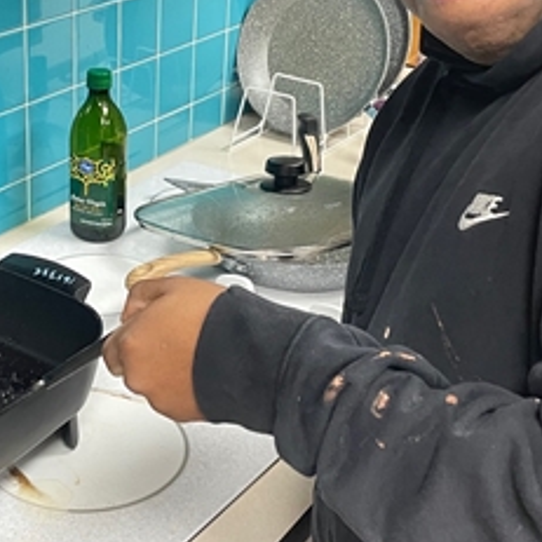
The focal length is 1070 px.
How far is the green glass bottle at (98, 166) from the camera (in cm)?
146.1
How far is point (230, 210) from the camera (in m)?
1.441
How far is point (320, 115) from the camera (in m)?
1.828
